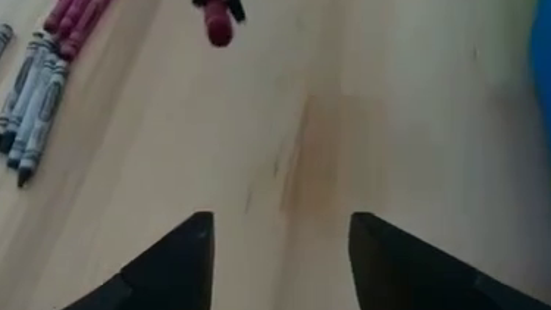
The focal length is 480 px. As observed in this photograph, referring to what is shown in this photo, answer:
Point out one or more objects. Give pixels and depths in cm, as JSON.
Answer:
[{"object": "crayon", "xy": [219, 21], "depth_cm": 15.2}]

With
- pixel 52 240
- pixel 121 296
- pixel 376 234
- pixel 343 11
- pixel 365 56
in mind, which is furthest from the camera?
pixel 343 11

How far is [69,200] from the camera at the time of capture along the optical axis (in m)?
0.246

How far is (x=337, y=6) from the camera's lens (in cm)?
30.2

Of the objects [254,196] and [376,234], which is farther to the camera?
[254,196]

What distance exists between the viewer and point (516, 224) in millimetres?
219

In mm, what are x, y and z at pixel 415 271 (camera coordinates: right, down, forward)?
(22, 19, 78)

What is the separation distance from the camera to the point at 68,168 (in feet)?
0.844

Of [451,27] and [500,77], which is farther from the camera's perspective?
[451,27]

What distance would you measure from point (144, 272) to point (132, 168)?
0.190 meters

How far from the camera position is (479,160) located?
0.237 meters

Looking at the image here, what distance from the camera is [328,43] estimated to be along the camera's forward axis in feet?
0.940

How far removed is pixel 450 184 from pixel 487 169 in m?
0.020

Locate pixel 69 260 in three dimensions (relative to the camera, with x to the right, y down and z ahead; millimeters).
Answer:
(-101, 52, 228)

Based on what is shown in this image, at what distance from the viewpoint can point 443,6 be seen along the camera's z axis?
0.293 metres

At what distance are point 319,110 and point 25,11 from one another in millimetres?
230

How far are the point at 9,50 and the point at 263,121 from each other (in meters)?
0.189

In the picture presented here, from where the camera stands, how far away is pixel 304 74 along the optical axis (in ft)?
0.904
